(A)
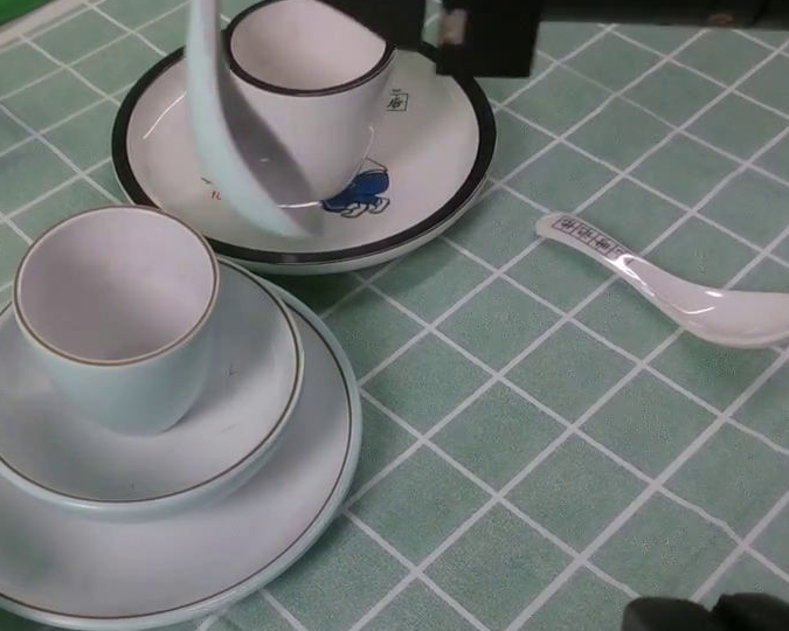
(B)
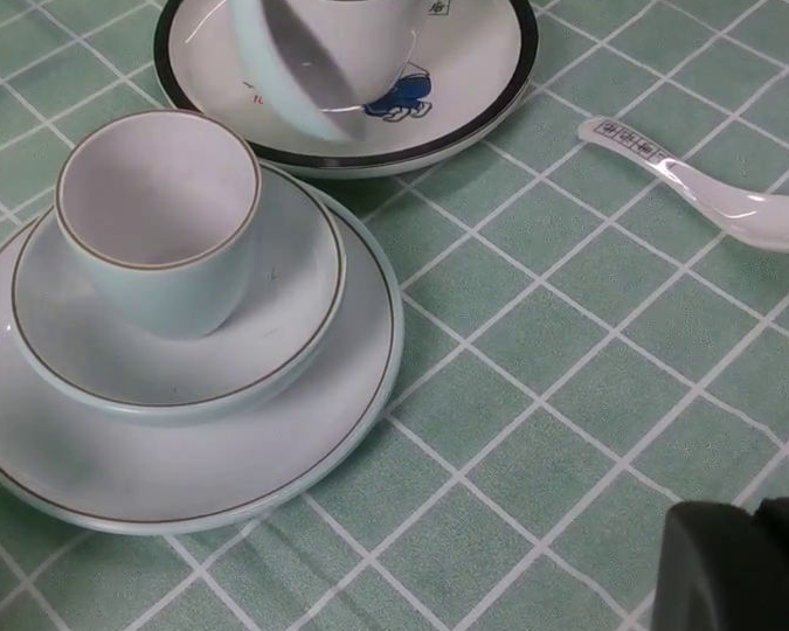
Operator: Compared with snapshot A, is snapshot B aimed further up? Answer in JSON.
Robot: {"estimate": "no"}
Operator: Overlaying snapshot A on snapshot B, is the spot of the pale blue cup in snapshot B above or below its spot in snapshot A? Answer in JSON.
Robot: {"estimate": "above"}
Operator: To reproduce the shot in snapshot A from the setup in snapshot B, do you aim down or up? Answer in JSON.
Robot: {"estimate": "up"}
